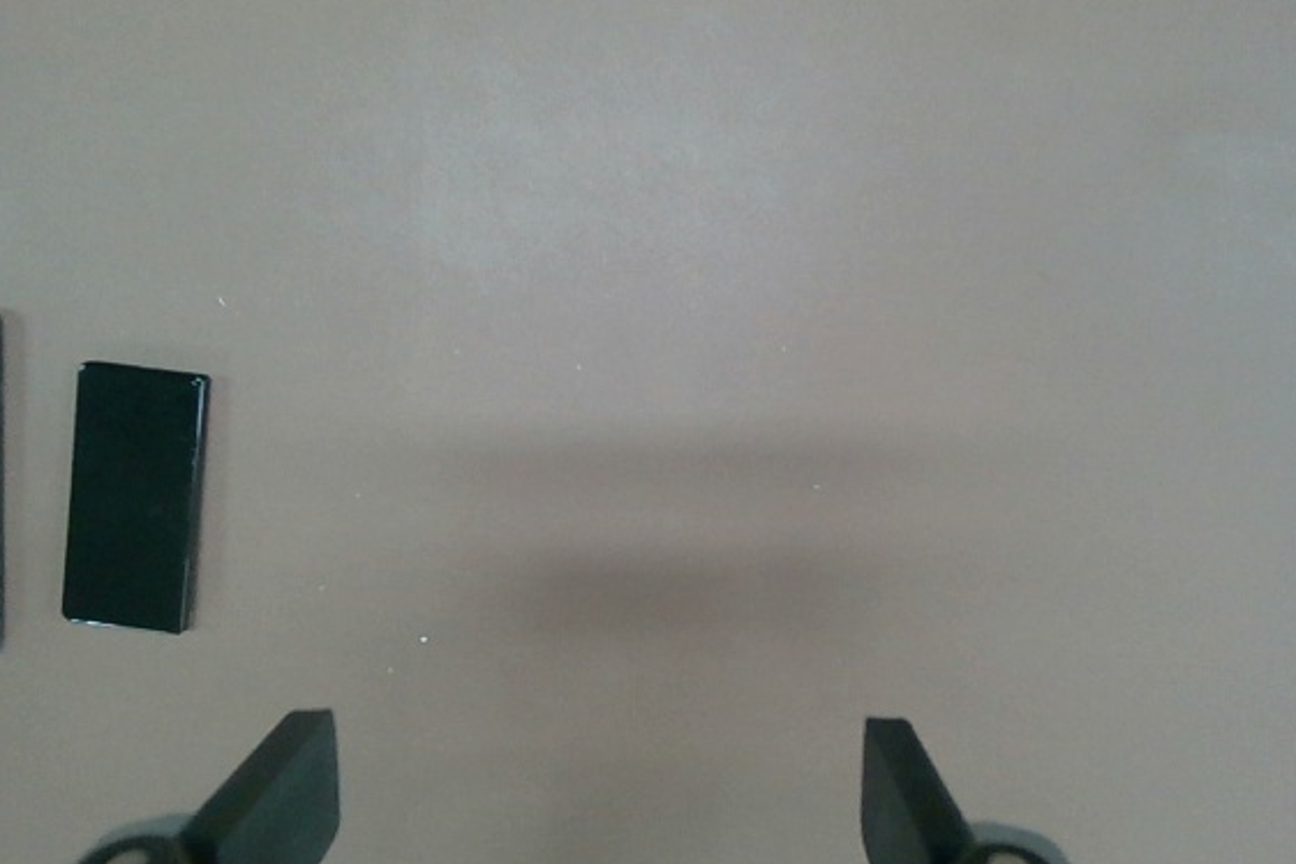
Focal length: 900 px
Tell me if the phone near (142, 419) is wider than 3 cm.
yes
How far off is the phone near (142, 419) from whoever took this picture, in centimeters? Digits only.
51.9
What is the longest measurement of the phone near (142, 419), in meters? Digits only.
0.155
